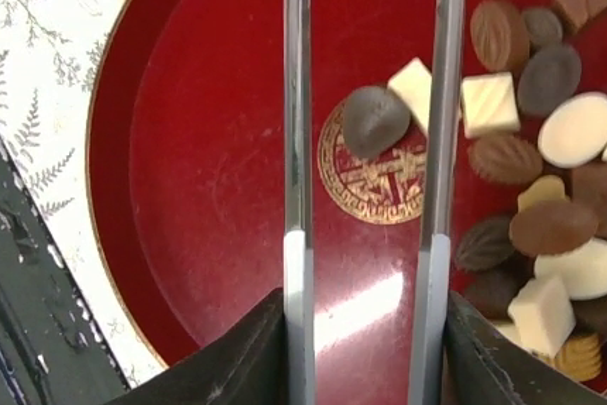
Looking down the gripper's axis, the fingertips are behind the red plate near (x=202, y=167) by 15.2 centimetres.
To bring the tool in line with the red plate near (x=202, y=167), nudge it left.
